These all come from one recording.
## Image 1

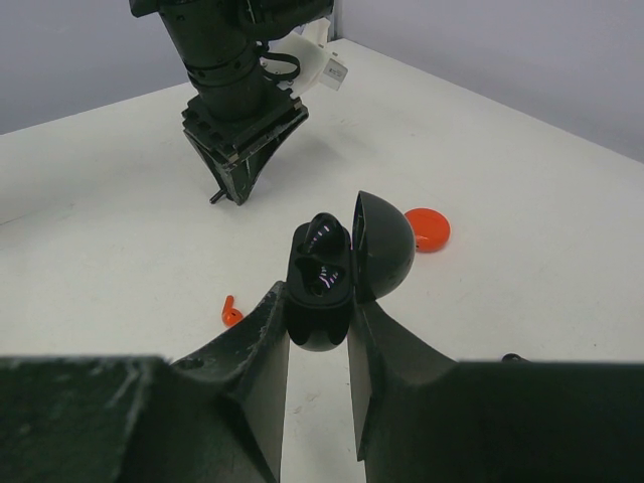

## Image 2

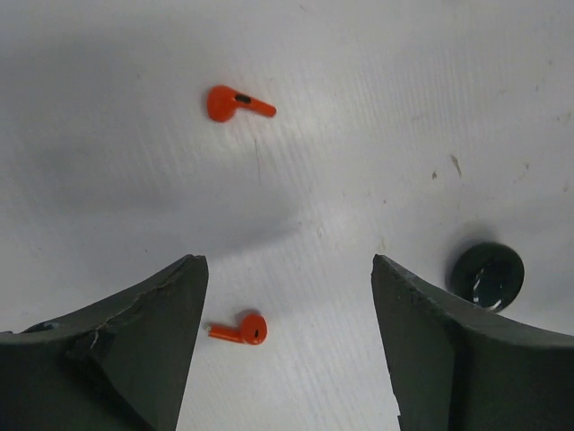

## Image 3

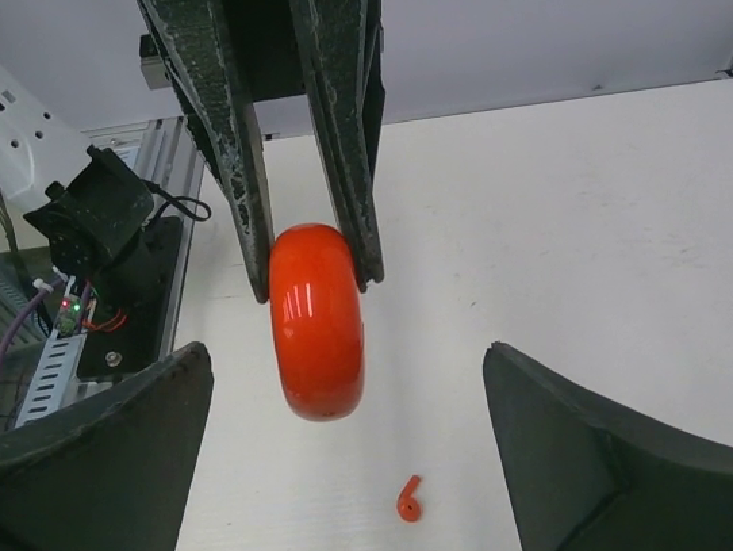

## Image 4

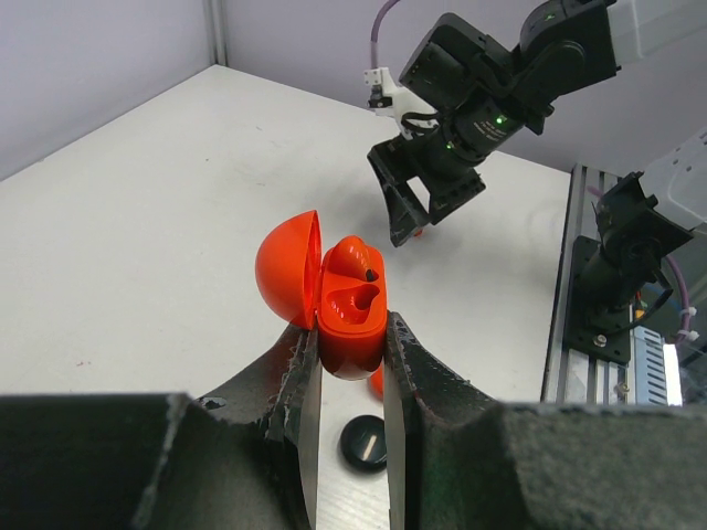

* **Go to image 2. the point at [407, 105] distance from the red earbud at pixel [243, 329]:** 15 centimetres.
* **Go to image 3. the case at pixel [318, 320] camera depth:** 11 centimetres.
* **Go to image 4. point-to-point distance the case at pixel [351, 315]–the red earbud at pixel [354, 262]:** 2 centimetres.
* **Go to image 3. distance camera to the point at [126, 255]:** 46 centimetres.
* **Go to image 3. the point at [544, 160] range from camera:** 59 centimetres.
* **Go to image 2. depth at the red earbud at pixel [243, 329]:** 19 centimetres.
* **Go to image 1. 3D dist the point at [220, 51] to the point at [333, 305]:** 24 centimetres.
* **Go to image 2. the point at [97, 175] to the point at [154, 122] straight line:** 3 centimetres.
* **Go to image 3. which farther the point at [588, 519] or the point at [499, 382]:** The point at [499, 382].
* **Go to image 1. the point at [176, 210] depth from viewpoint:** 41 centimetres.
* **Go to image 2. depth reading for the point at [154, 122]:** 16 centimetres.
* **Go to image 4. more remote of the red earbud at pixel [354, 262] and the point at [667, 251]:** The point at [667, 251].
